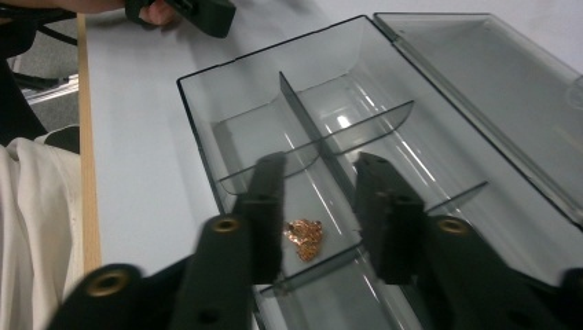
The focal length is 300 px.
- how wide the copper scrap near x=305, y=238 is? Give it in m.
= 0.017
